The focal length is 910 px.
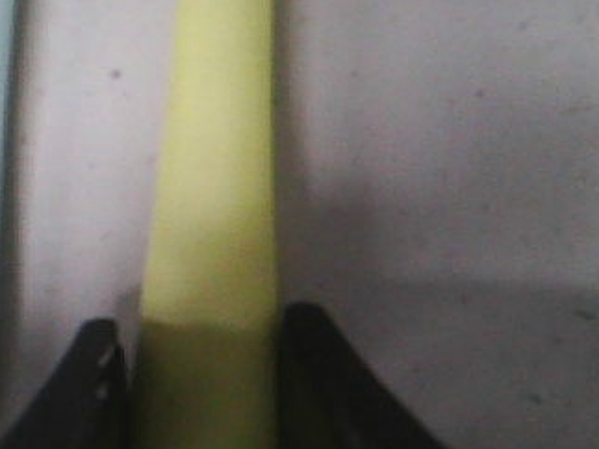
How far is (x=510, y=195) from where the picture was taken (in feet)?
0.428

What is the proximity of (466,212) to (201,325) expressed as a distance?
43mm

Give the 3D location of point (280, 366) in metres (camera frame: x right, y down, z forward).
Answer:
(-0.002, 0.015, 0.099)

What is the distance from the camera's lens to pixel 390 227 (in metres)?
0.130

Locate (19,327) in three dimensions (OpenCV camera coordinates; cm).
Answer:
(-4.0, 1.5, 12.8)

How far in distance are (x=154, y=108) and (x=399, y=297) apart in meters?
0.043

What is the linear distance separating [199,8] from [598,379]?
75 mm

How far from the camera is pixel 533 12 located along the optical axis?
12.6cm

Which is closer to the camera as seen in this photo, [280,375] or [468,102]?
[280,375]

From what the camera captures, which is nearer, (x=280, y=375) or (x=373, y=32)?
(x=280, y=375)

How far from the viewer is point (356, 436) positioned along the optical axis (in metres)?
0.083

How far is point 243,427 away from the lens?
0.105m

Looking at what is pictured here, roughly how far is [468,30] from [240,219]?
4.2 cm

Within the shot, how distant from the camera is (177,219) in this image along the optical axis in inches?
4.46

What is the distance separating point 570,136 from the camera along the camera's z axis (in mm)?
130

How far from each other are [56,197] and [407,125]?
50 mm

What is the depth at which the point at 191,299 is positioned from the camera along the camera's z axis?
4.35 inches

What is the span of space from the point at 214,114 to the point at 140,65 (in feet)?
0.054

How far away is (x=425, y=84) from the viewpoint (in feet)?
0.416

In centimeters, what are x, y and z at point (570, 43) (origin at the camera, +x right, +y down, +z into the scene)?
(3.6, -2.5, 12.7)

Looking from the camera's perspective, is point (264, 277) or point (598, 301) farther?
point (598, 301)
